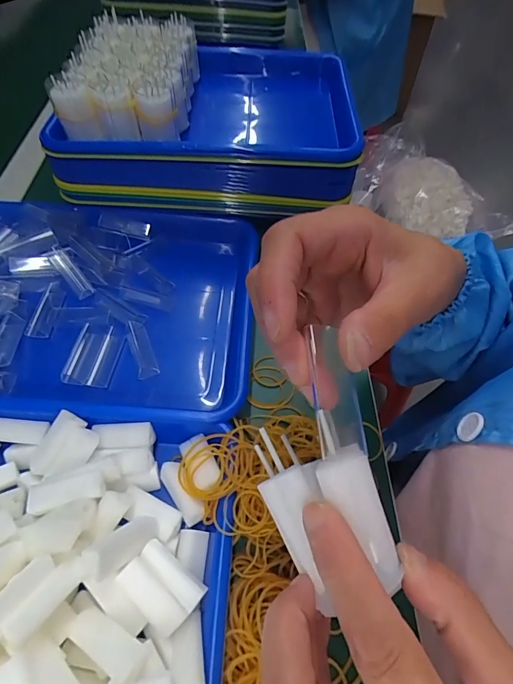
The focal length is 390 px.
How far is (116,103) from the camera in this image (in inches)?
15.01

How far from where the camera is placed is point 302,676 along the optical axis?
0.119m

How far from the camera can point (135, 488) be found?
0.279m

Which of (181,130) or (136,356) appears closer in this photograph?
(136,356)

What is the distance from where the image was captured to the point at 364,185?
1.534m

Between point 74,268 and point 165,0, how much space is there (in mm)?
635

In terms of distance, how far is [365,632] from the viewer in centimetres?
11.5

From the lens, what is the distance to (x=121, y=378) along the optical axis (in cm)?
33.9

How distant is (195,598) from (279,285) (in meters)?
0.202

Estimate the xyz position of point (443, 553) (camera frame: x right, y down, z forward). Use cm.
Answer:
(11.4, 12.9, 23.7)

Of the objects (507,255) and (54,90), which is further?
(54,90)

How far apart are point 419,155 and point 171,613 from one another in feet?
5.884

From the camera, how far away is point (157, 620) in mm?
227

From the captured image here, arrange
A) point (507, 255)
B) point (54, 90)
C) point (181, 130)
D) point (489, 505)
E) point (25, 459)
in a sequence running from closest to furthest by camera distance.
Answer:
point (489, 505)
point (25, 459)
point (507, 255)
point (54, 90)
point (181, 130)

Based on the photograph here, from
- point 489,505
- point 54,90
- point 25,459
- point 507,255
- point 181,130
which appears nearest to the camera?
point 489,505

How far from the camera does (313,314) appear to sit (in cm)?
19.7

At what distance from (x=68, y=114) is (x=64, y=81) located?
28 millimetres

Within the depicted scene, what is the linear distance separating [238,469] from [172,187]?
0.302 metres

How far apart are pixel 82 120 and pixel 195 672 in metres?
0.465

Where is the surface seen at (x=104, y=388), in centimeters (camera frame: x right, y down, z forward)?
(-13.1, 4.0, 33.5)

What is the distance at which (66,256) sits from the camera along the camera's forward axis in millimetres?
387

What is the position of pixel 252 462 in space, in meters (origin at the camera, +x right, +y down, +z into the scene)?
(-0.003, 0.086, 0.280)

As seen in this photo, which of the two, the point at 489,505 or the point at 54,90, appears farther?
the point at 54,90
